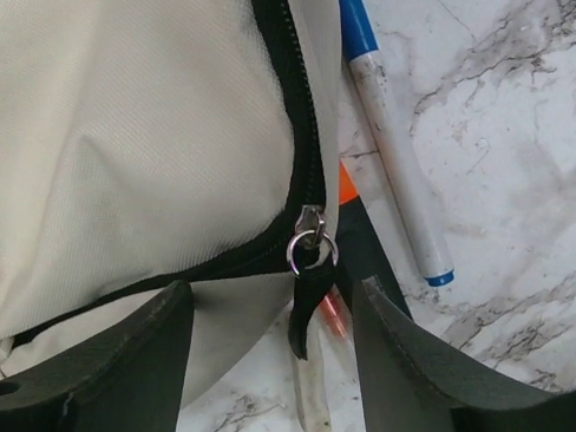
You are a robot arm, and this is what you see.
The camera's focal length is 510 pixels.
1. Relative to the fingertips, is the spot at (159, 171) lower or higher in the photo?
higher
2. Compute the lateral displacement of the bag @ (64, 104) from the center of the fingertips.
left: 0.068m
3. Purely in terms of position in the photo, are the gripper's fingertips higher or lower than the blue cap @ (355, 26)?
lower
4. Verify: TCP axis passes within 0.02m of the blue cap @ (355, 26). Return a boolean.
false
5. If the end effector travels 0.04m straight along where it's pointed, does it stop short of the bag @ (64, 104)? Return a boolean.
true
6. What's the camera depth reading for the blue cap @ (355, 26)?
0.228m
